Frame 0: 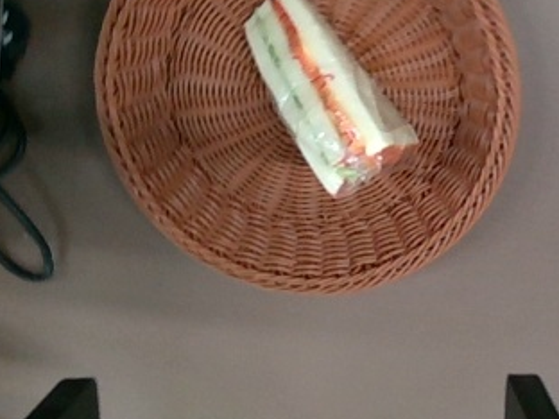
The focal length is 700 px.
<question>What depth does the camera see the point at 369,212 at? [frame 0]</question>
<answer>I'd say 54.7 centimetres.</answer>
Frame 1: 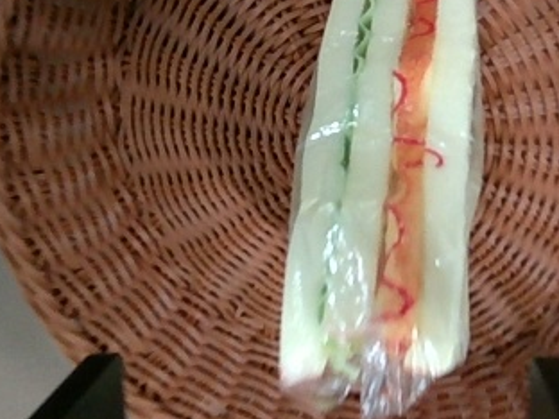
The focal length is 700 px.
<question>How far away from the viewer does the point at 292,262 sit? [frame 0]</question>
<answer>The depth is 54.9 centimetres.</answer>
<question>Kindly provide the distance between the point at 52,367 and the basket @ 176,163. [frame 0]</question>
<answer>It comes to 25.5 centimetres.</answer>
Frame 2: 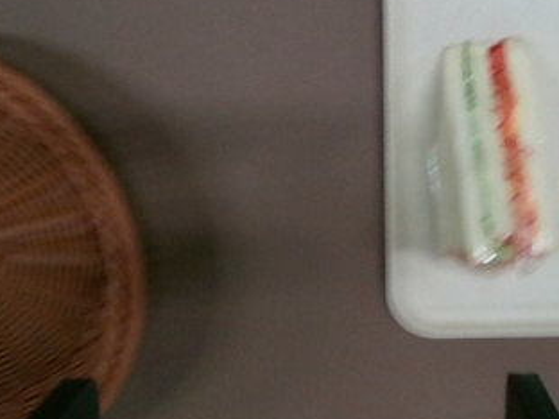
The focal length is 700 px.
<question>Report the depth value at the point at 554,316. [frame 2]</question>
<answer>I'd say 46.4 centimetres.</answer>
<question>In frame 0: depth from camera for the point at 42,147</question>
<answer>It's 59.1 centimetres away.</answer>
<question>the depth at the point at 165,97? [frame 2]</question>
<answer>I'd estimate 46.3 centimetres.</answer>
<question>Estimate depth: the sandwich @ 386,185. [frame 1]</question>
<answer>The sandwich @ 386,185 sits about 19.4 centimetres away.</answer>
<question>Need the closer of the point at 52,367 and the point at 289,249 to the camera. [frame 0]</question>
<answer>The point at 289,249 is closer to the camera.</answer>
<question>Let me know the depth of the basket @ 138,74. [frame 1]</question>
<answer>Somewhere near 30.4 centimetres.</answer>
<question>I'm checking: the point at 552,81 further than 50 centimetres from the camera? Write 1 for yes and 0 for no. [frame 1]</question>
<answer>0</answer>
